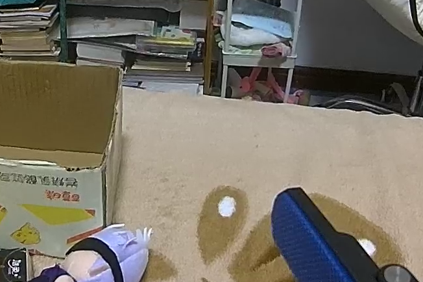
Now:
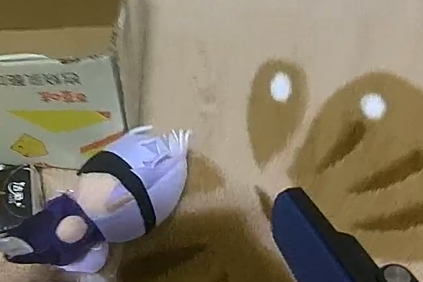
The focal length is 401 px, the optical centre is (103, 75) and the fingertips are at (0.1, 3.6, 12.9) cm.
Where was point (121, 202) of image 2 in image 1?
[101, 269]
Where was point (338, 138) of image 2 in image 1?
[270, 245]
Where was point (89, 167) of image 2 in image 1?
[76, 248]
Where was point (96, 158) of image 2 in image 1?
[81, 242]
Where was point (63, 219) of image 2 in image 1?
[58, 277]
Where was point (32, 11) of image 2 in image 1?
[32, 133]
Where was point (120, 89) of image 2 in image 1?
[105, 194]
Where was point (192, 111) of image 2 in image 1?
[153, 223]
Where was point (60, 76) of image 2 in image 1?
[63, 180]
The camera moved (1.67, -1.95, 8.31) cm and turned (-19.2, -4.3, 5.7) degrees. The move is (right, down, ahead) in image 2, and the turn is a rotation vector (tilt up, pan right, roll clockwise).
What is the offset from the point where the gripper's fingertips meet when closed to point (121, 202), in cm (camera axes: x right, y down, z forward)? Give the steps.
Match in image 1: (101, 269)
Lens distortion: too large to triangulate
Depth: about 17.9 cm
Right of the camera: about 0.8 cm
Down from the camera: about 5.9 cm
From the fingertips = (right, down, depth) - fingertips = (0.8, 5.9, 17.9) - (0.1, 3.6, 12.9) = (0.7, 2.3, 5.0) cm
Is that point where the fingertips would close? no
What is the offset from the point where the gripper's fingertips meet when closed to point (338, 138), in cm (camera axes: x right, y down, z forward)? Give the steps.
Match in image 1: (270, 245)
Lens distortion: too large to triangulate
Depth: about 24.4 cm
Right of the camera: about 16.4 cm
Down from the camera: about 4.4 cm
From the fingertips = (right, down, depth) - fingertips = (16.4, 4.4, 24.4) - (0.1, 3.6, 12.9) = (16.3, 0.8, 11.5) cm
Is that point where the fingertips would close? no
